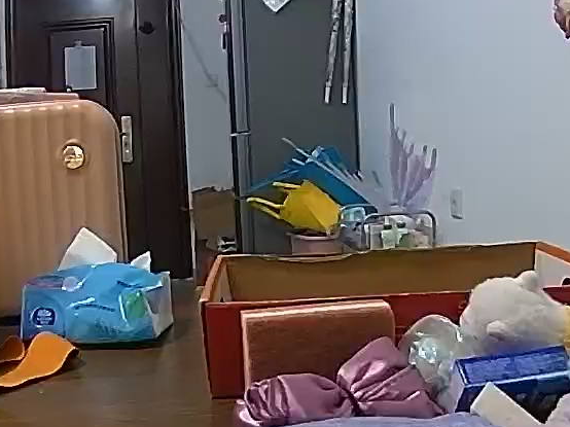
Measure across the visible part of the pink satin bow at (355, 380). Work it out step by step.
Real size ≈ 10.4 cm
Endpoints: (248, 389), (420, 376)
Size in pixels = √((420 − 248)² + (389 − 376)²) = 172 px
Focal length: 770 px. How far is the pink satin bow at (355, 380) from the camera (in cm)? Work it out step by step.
Depth = focal length × real size / size in pixels = 770 × 10.4 / 172 = 46.6 cm
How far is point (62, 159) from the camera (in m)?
0.787
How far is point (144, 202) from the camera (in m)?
5.065
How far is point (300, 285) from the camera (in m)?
0.765
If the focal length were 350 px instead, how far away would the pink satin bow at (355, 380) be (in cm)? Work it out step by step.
Depth = focal length × real size / size in pixels = 350 × 10.4 / 172 = 21.2 cm
